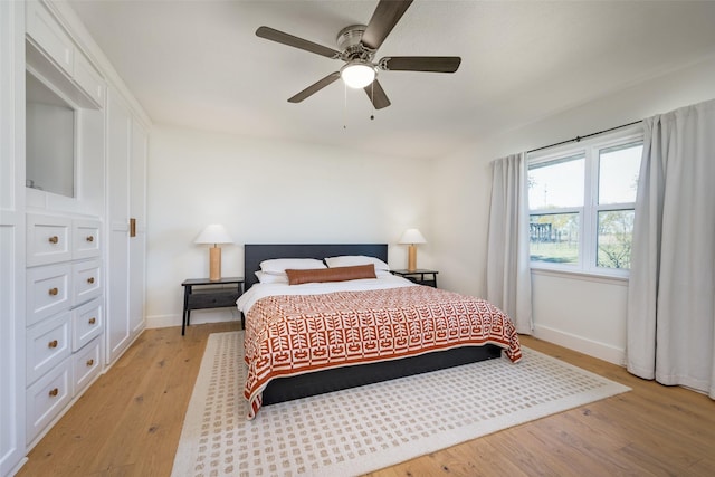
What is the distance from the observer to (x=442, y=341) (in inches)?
93.1

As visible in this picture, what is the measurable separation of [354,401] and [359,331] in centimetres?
46

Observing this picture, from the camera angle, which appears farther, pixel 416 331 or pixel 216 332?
pixel 216 332

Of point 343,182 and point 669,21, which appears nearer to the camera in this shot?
point 669,21

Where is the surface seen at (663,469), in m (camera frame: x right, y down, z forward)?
(1.49, 1.12, 1.44)

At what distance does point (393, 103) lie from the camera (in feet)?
9.70

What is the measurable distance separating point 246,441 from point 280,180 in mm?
3184

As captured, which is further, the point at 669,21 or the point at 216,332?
the point at 216,332

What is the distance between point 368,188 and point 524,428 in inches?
139

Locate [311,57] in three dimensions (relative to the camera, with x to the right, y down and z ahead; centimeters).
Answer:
(-34, -133, 219)

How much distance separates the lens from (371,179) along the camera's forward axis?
465 cm

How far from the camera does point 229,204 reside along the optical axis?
153 inches

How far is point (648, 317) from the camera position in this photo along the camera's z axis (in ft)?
7.77

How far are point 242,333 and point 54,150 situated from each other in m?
2.32

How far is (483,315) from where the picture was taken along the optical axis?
99.4 inches

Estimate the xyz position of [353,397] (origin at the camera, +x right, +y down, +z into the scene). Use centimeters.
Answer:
(-3, 111, 208)

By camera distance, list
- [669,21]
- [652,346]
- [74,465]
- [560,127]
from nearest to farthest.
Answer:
[74,465], [669,21], [652,346], [560,127]

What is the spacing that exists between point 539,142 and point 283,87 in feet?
9.20

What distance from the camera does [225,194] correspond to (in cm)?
387

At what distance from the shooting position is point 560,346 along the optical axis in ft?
10.1

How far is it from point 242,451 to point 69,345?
1.38m

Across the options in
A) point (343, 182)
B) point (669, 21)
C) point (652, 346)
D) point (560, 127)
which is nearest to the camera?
point (669, 21)

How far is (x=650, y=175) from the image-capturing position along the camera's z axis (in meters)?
2.40
